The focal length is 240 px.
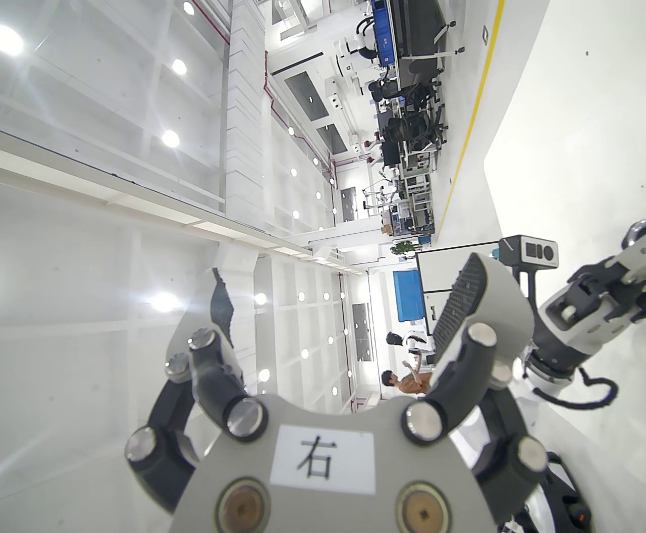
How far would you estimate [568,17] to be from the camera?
28.9 centimetres

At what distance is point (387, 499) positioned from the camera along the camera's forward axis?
0.181 feet

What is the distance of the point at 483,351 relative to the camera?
0.082 metres

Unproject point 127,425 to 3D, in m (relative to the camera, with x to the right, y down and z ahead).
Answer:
(-2.332, 2.026, 2.599)

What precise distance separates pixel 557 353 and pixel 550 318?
3.6 centimetres

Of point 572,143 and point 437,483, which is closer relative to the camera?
point 437,483

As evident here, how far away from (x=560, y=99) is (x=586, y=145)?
0.089 meters

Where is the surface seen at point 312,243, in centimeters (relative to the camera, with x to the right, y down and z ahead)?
(-31.7, -26.7, 626.1)

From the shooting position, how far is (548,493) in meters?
1.007

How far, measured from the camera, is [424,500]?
5.5 cm

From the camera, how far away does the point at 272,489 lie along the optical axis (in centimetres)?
5.8

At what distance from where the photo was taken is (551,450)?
4.765 feet

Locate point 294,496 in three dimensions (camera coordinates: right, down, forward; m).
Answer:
(-0.008, 0.061, 0.057)

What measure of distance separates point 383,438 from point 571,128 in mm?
490

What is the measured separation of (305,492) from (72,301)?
3.563 m

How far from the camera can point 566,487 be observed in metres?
1.020

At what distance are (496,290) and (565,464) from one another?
2.212 metres

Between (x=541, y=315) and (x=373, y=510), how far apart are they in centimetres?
30.7

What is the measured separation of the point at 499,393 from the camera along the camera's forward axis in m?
0.090
